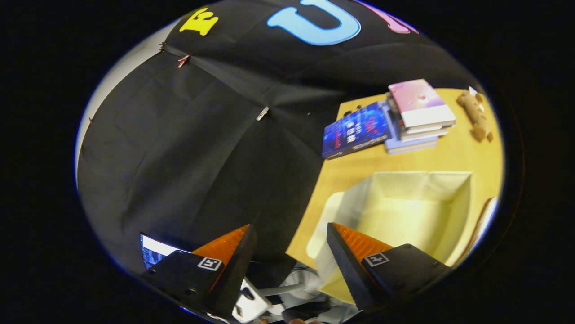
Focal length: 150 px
> Okay, the storage box seen at column 404, row 211 versus the wooden tabletop seen at column 342, row 171: which one's closer to the camera? Use a full sentence.
The nearer to the camera, of the storage box seen at column 404, row 211 and the wooden tabletop seen at column 342, row 171, is the storage box.
> Q: distance between the spot at pixel column 263, row 119 and the blue book seen at column 357, row 130? Use centimetres. Round it. Use a full sentence.
The Euclidean distance from the spot at pixel column 263, row 119 to the blue book seen at column 357, row 130 measures 58 centimetres.
> Which is at less depth: the spot at pixel column 412, row 136 or the blue book seen at column 357, row 130? Use a full sentence.
Of the spot at pixel column 412, row 136 and the blue book seen at column 357, row 130, the shallower in depth is the spot at pixel column 412, row 136.
